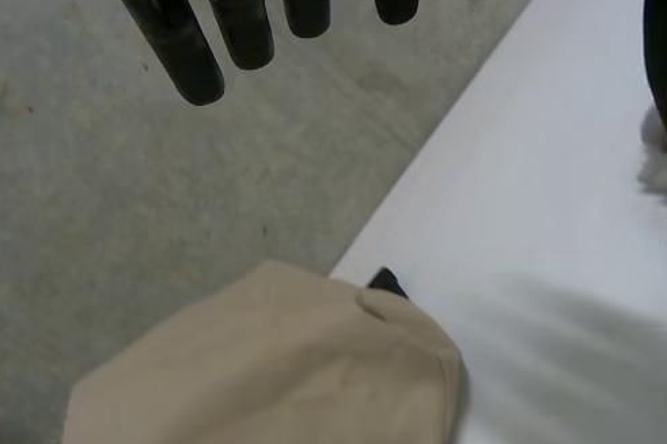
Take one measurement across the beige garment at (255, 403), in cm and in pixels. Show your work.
Physical span: about 22.4 cm
Opposite edges: (69, 403), (455, 403)
Apparent span = 455 - 69 = 386 px
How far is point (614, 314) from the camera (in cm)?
27.5
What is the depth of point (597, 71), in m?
0.450
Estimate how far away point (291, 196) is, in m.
0.668
